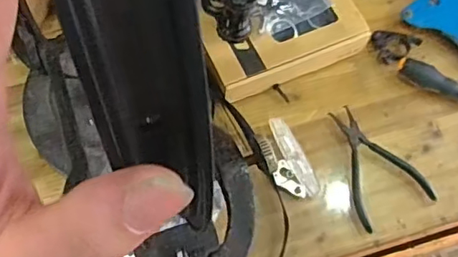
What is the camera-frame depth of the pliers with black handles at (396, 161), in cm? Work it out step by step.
Edges: (329, 113), (437, 199)
Real span across the line of sight ~ 17.9 cm
Apparent span = sqrt((437 - 329)**2 + (199 - 113)**2) = 138 px
Focal length ~ 540 px
Depth = focal length * real span / apparent span = 540 * 17.9 / 138 = 70.0 cm
